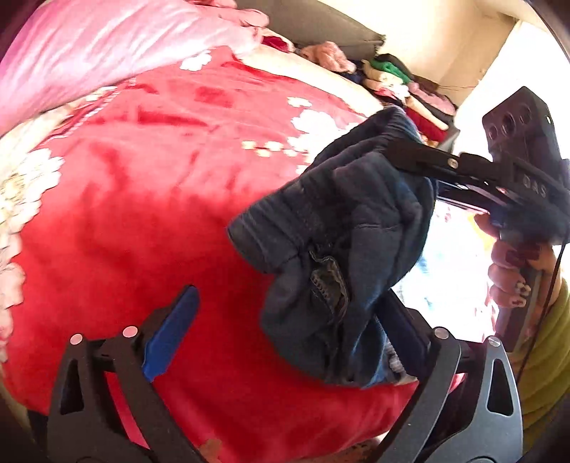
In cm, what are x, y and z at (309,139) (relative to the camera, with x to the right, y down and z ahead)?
(3.9, -13.4, 31.3)

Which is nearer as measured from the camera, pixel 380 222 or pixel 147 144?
pixel 380 222

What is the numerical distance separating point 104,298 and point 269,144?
0.242 meters

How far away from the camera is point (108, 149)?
0.509 feet

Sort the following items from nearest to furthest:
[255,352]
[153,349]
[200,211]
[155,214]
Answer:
[153,349] < [255,352] < [155,214] < [200,211]

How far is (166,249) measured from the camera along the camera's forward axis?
0.136 meters

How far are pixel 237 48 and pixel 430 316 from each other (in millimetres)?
850

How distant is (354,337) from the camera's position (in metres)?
0.098

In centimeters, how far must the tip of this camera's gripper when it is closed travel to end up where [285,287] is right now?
1.9

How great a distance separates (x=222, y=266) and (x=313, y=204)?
0.257 ft

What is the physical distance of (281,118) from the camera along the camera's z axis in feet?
1.026

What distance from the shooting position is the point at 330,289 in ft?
0.355

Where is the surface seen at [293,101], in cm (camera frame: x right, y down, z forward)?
(1.7, -21.9, 33.9)

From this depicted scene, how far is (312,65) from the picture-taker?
114.9 cm

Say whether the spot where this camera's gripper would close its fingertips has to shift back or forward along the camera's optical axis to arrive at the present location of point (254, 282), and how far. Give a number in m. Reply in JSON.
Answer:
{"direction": "forward", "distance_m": 0.022}

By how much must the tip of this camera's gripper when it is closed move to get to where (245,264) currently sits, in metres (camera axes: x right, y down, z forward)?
(-0.028, -0.008, 0.027)

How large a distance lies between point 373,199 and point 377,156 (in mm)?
24

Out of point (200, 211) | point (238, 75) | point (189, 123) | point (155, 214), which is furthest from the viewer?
point (238, 75)

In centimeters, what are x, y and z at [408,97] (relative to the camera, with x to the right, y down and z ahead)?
(104.7, -109.5, 138.7)

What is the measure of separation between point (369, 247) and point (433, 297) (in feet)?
0.717

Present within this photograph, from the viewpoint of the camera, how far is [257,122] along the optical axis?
283 millimetres

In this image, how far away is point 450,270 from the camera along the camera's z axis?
0.950 feet

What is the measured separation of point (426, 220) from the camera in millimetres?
98

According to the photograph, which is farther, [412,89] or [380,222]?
[412,89]

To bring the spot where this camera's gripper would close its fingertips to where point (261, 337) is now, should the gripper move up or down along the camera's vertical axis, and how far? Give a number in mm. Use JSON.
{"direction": "down", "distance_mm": 38}

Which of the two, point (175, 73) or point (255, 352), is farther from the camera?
point (175, 73)

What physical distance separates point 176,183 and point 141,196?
0.112 feet
